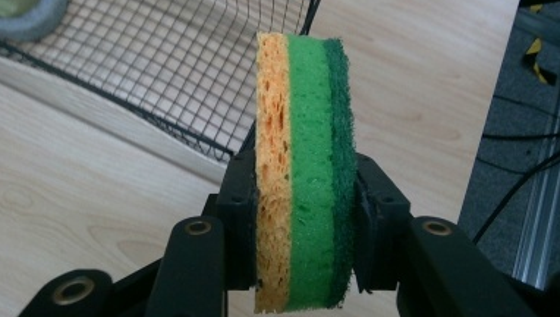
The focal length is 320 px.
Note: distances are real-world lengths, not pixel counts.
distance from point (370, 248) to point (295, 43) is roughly 5.9 centimeters
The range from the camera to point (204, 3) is 31.9 centimeters.
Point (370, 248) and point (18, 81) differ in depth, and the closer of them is point (370, 248).
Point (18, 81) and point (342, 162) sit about 33.3 centimeters from each other.
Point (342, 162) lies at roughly 8.4 centimeters from the camera.
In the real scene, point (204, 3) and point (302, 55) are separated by 27.5 centimeters, point to point.
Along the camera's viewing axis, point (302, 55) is 9.0 centimeters out.
